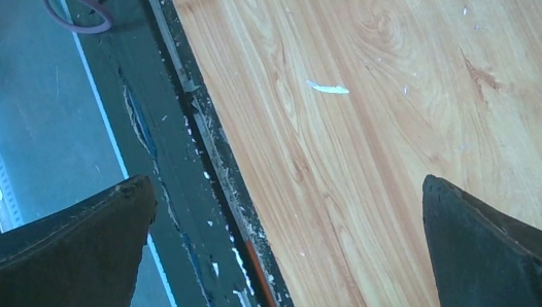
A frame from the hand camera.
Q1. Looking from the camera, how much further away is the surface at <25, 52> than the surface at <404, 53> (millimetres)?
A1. Roughly 344 mm.

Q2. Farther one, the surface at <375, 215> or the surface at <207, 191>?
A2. The surface at <207, 191>.

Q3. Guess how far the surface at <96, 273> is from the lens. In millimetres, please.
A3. Roughly 113 mm.

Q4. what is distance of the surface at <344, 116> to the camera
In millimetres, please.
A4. Roughly 288 mm.

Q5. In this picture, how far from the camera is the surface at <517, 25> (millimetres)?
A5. Roughly 208 mm.

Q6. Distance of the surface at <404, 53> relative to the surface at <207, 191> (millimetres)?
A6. Roughly 218 mm.

